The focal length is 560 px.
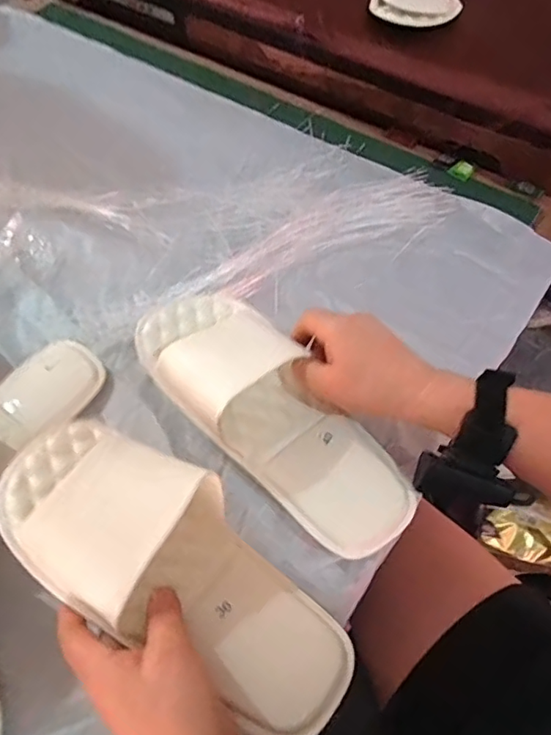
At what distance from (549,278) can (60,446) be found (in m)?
0.528

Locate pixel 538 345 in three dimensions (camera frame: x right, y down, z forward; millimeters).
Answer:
(681, -55, 1426)

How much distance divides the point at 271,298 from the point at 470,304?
0.691 feet

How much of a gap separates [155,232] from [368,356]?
0.321 m

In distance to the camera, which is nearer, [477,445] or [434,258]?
[477,445]

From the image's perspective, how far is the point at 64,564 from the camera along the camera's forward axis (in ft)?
1.145

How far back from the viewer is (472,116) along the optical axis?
69.6cm

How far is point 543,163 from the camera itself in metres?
0.691

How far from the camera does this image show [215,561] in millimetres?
376

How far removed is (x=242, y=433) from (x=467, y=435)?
177 millimetres

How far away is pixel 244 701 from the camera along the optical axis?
0.334 metres

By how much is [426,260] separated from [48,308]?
0.404m

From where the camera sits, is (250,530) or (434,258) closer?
(250,530)

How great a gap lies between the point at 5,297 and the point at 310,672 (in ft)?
1.530

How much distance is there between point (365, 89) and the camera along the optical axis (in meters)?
0.769

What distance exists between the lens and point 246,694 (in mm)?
336

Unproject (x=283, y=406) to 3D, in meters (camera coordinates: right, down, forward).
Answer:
(0.007, 0.034, 0.468)

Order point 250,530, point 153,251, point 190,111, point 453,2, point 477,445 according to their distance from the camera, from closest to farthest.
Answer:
1. point 477,445
2. point 250,530
3. point 153,251
4. point 453,2
5. point 190,111

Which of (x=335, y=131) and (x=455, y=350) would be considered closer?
(x=455, y=350)

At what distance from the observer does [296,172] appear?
699mm

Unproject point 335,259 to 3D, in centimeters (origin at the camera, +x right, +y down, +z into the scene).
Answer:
(6.7, -11.6, 61.9)

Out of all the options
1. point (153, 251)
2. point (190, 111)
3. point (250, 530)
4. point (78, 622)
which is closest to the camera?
point (78, 622)

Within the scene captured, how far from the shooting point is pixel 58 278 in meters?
0.613
